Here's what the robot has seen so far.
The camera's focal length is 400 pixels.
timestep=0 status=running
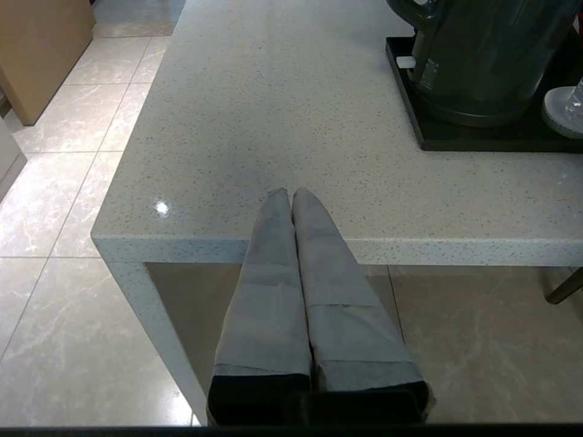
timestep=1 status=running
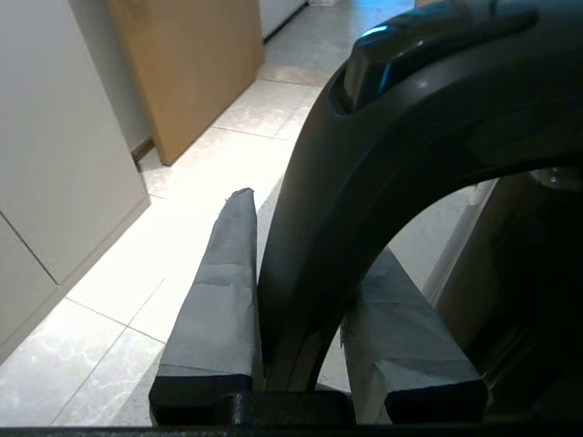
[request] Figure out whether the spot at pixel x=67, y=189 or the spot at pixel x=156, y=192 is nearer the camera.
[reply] spot at pixel x=67, y=189
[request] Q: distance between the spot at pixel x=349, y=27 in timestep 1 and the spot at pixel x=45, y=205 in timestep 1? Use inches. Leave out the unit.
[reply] 102.7
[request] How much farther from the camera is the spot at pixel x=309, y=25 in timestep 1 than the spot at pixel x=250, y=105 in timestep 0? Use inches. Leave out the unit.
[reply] 104.2
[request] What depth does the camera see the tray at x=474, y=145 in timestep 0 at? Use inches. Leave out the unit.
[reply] 17.6
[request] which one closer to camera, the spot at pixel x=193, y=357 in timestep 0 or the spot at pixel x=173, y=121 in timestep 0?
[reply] spot at pixel x=173, y=121 in timestep 0
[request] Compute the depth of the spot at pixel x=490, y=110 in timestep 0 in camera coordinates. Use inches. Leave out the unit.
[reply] 18.3
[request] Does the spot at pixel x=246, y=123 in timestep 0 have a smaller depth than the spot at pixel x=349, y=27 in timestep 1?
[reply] Yes
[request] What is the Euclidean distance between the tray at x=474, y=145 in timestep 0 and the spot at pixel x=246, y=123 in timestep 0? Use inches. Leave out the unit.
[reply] 10.3
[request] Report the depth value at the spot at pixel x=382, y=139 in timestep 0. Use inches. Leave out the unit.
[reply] 18.4
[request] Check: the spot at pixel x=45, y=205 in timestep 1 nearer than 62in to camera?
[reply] Yes
